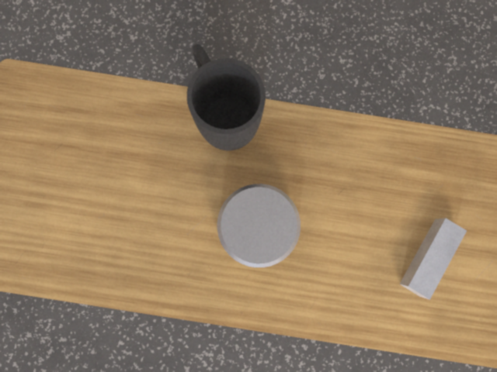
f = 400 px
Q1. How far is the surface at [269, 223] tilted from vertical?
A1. approx. 90°

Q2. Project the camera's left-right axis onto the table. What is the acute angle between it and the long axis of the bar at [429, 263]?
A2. approx. 58°

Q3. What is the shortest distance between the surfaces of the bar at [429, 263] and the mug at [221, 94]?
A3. approx. 21.7 cm

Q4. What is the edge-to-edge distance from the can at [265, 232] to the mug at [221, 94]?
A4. approx. 4.3 cm

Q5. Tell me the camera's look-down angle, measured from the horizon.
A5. approx. 82°

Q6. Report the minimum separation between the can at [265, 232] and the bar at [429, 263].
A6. approx. 12.3 cm

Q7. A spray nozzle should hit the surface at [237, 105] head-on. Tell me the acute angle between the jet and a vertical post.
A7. approx. 0°

